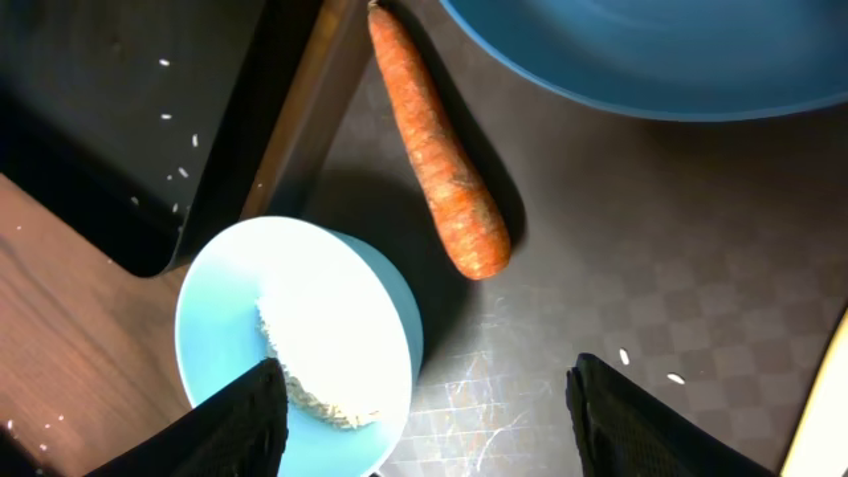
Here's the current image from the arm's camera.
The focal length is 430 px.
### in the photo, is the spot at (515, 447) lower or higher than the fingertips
lower

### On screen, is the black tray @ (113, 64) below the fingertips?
no

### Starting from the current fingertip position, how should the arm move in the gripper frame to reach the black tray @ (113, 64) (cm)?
19.1 to the left; 5.9 up; 21.1 forward

